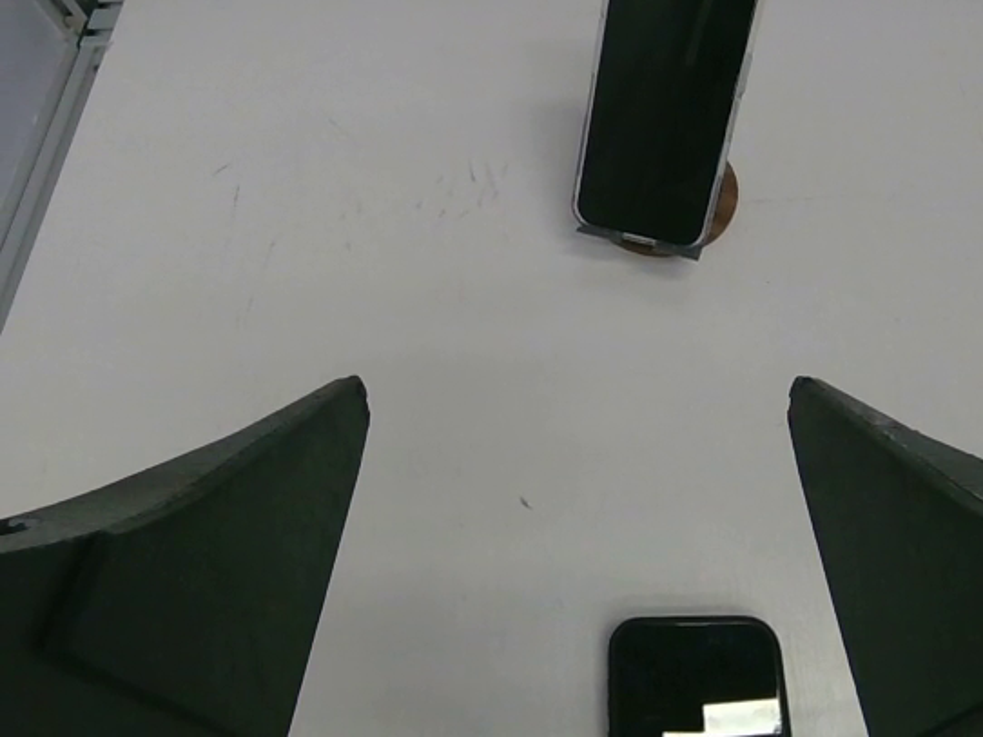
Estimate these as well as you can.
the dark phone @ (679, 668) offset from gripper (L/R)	Right 0.042 m
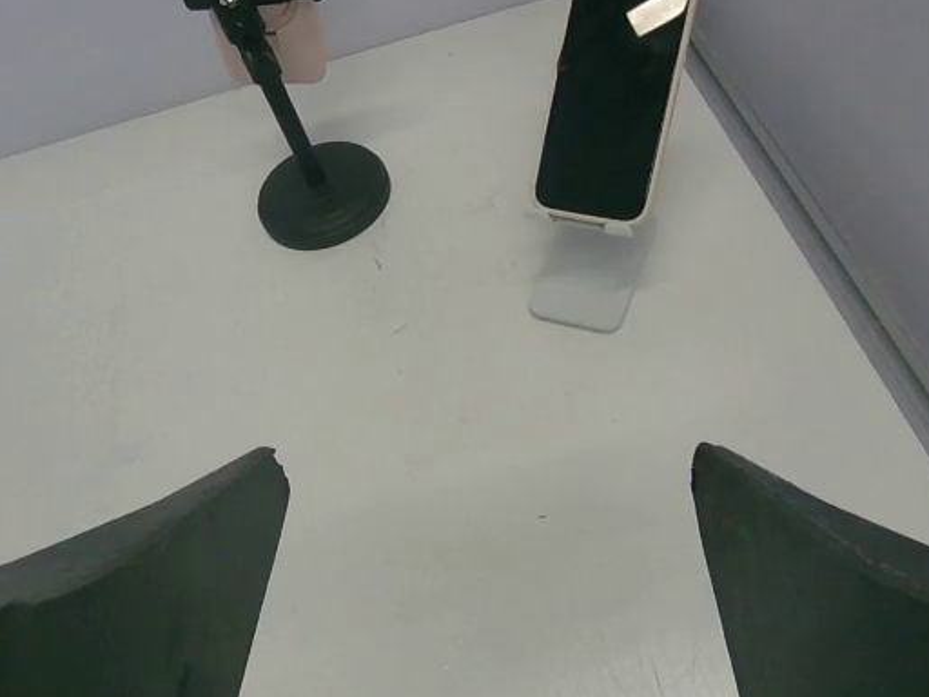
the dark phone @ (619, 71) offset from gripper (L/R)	Right 0.075 m
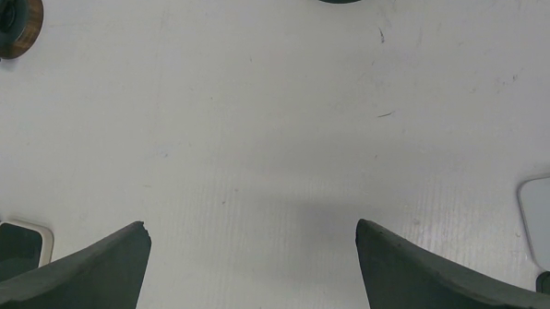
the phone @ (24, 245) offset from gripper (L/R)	Left 0.252 m
